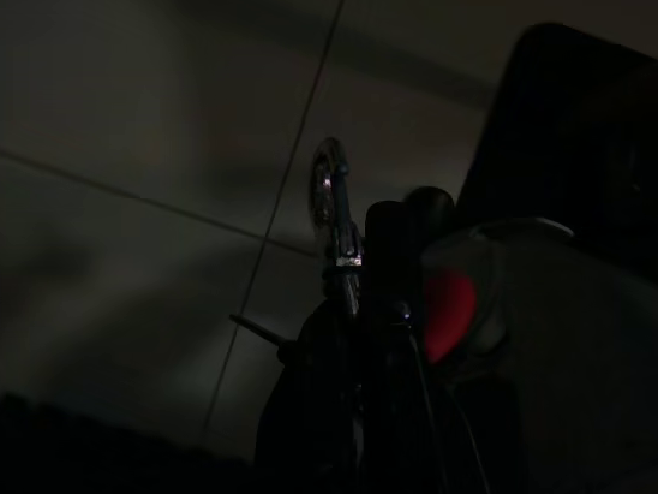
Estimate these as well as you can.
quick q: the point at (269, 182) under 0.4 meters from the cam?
Nope.

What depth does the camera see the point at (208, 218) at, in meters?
0.626

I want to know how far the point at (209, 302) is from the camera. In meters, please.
0.644

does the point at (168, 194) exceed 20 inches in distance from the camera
Yep.

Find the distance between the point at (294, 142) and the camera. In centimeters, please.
61.8

